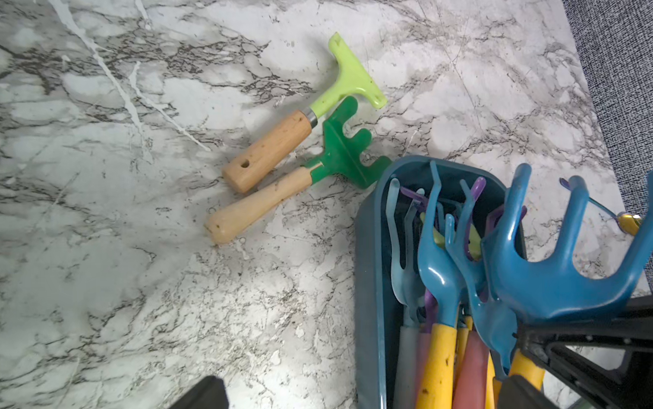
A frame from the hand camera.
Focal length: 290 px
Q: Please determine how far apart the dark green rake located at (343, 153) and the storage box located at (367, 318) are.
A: about 14.0 centimeters
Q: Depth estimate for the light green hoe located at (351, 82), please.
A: about 27.0 centimeters
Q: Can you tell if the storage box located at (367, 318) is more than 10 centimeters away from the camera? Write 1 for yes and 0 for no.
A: 1
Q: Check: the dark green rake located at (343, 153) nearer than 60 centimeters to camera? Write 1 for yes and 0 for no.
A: 1
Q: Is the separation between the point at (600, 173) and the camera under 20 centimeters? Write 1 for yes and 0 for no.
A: 0
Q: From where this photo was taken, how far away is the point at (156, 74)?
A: about 24.5 centimeters
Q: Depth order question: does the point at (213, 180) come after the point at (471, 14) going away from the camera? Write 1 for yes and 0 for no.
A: 0
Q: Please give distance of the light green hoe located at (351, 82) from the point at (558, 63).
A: about 44.7 centimeters
